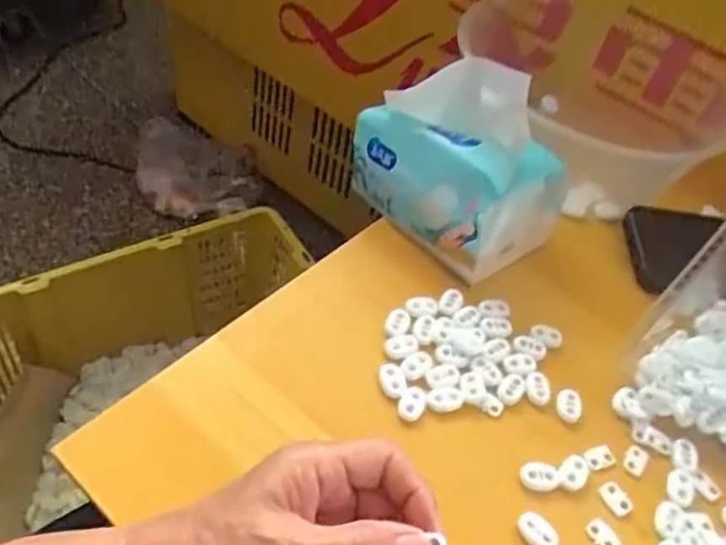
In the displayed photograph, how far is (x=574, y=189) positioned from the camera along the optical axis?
538mm

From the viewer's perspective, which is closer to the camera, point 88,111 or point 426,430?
point 426,430

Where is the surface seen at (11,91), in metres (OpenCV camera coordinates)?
(-0.631, -0.324, 1.157)

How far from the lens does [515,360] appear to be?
0.42 m

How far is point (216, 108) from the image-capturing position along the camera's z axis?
1228mm

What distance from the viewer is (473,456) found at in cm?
37.2

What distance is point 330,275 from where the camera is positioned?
1.422ft

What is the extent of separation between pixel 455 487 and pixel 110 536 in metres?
0.18

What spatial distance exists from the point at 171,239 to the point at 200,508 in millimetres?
606

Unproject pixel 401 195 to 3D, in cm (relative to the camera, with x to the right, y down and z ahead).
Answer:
(2.8, -5.8, 48.0)

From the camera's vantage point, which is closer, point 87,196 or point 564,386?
point 564,386

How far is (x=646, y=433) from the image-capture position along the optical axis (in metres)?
0.40

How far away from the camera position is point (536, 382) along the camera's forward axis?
41.3 centimetres

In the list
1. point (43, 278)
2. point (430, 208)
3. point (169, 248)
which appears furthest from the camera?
point (169, 248)

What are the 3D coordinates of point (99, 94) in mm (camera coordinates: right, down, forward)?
(-518, -350, 1267)

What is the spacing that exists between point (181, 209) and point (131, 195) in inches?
4.72

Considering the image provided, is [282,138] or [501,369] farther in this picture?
[282,138]

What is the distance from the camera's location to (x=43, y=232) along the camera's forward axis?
1.12 meters

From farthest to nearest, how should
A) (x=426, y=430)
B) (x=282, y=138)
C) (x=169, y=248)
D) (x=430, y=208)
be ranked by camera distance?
1. (x=282, y=138)
2. (x=169, y=248)
3. (x=430, y=208)
4. (x=426, y=430)

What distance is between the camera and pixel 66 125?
48.19 inches

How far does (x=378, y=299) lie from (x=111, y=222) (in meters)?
0.87

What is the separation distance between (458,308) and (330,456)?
0.592ft

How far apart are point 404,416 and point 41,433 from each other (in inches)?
22.91
